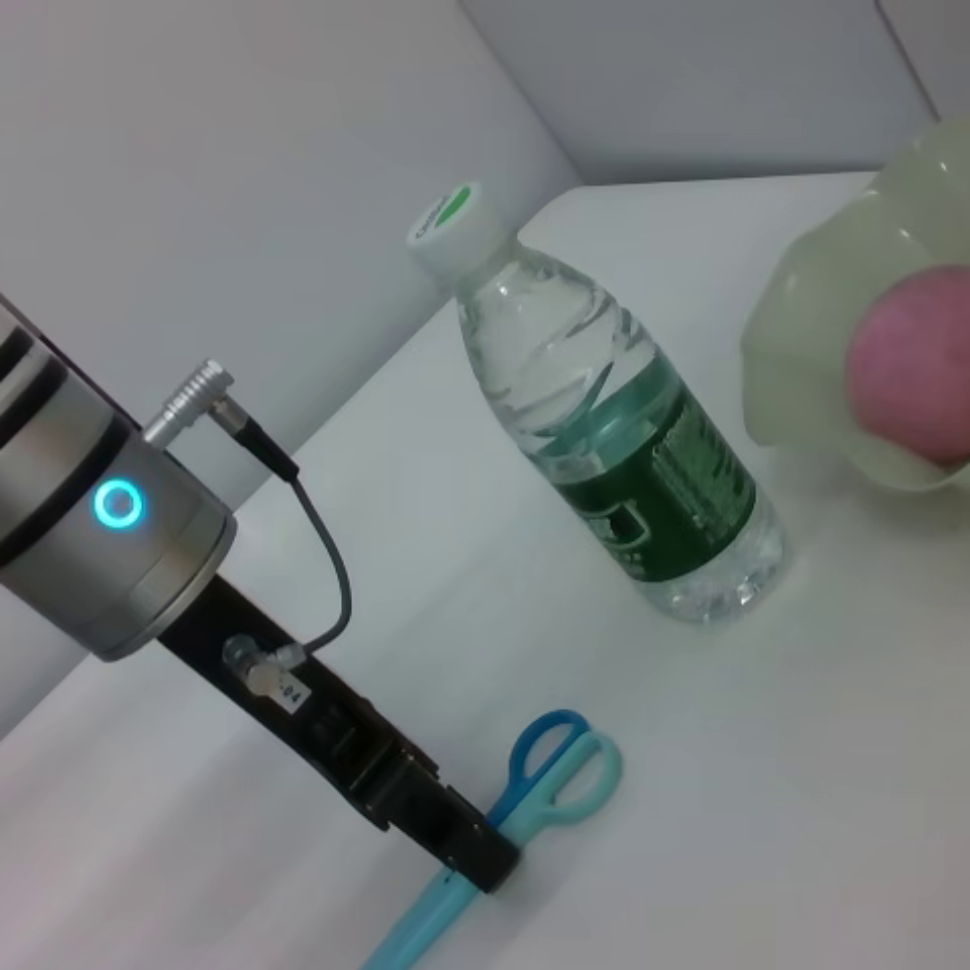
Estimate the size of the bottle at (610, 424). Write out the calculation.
Real size ≈ 18.0 cm
Edge pixels: (438, 203), (751, 605)
Size in pixels = √((751 − 438)² + (605 − 203)²) = 509 px
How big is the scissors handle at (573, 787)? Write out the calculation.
Real size ≈ 4.7 cm
Edge pixels: (518, 843), (615, 746)
Size in pixels = √((615 − 518)² + (843 − 746)²) = 137 px
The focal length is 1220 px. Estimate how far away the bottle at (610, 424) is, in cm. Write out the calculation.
Depth = focal length × real size / size in pixels = 1220 × 18.0 / 509 = 43.1 cm
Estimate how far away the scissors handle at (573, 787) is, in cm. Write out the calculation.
Depth = focal length × real size / size in pixels = 1220 × 4.7 / 137 = 41.9 cm
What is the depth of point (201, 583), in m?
0.348
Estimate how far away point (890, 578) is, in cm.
41.2
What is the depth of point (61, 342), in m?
0.802
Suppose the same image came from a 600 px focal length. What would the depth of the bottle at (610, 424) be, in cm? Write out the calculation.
Depth = focal length × real size / size in pixels = 600 × 18.0 / 509 = 21.2 cm
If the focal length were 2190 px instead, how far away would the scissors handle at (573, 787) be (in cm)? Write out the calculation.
Depth = focal length × real size / size in pixels = 2190 × 4.7 / 137 = 75.1 cm
